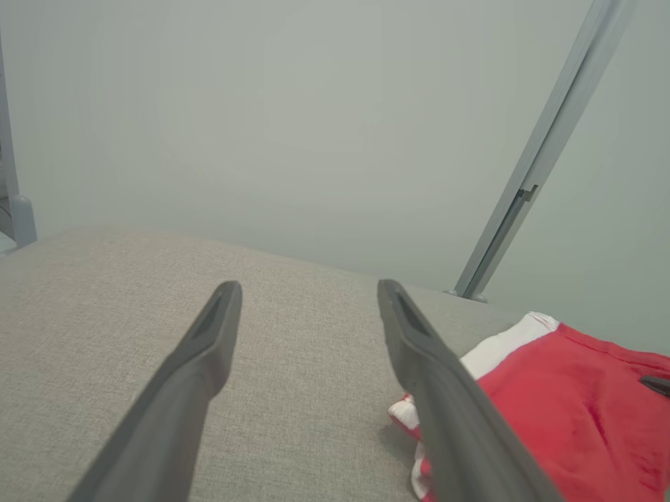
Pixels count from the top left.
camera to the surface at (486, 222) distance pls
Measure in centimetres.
roughly 70.0 cm
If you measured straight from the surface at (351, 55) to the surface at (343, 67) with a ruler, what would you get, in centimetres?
roughly 2.2 cm
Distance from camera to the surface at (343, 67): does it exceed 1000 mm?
no
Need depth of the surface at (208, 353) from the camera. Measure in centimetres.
roughly 7.7 cm
